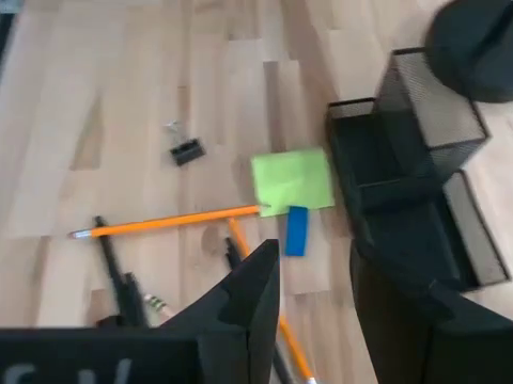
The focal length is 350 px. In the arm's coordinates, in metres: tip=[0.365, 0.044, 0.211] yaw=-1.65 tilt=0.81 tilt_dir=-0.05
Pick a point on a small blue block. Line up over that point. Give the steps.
Small blue block: pixel (297, 217)
Where the gripper would land: (306, 322)
Error right in the image ≈ -0.007 m
Error up in the image ≈ 0.097 m
Image right, in the arm's axes = (cos(yaw), sin(yaw)) = (cos(-1.65), sin(-1.65)) = (-0.079, -0.997)
Image up, in the arm's axes = (-sin(yaw), cos(yaw)) = (0.997, -0.079)
Move = error right · image right + error up · image up = -0.007 · (-0.079, -0.997) + 0.097 · (0.997, -0.079) = (0.097, -0.001) m
Goal = tip + move = (0.365, 0.044) + (0.097, -0.001) = (0.462, 0.043) m
Length of the move = √(0.097² + (-0.001)²) = 0.097 m
Lined up before the move (within 0.02 m)? 0.097 ≥ 0.02, so no
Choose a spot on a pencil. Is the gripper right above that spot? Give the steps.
Pencil: pixel (196, 218)
Where the gripper would land: (306, 322)
Error right in the image ≈ -0.104 m
Error up in the image ≈ 0.093 m
Image right, in the arm's axes = (cos(yaw), sin(yaw)) = (cos(-1.65), sin(-1.65)) = (-0.079, -0.997)
Image up, in the arm's axes = (-sin(yaw), cos(yaw)) = (0.997, -0.079)
Move = error right · image right + error up · image up = -0.104 · (-0.079, -0.997) + 0.093 · (0.997, -0.079) = (0.101, 0.096) m
Goal = tip + move = (0.365, 0.044) + (0.101, 0.096) = (0.466, 0.140) m
Length of the move = √(0.101² + 0.096²) = 0.139 m
Lined up (within 0.02 m)? 0.139 ≥ 0.02, so no
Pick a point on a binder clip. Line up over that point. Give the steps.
Binder clip: pixel (186, 150)
Where the gripper would land: (306, 322)
Error right in the image ≈ -0.123 m
Error up in the image ≈ 0.169 m
Image right, in the arm's axes = (cos(yaw), sin(yaw)) = (cos(-1.65), sin(-1.65)) = (-0.079, -0.997)
Image up, in the arm's axes = (-sin(yaw), cos(yaw)) = (0.997, -0.079)
Move = error right · image right + error up · image up = -0.123 · (-0.079, -0.997) + 0.169 · (0.997, -0.079) = (0.178, 0.109) m
Goal = tip + move = (0.365, 0.044) + (0.178, 0.109) = (0.543, 0.153) m
Length of the move = √(0.178² + 0.109²) = 0.209 m
Lined up before the move (within 0.02 m)? 0.209 ≥ 0.02, so no
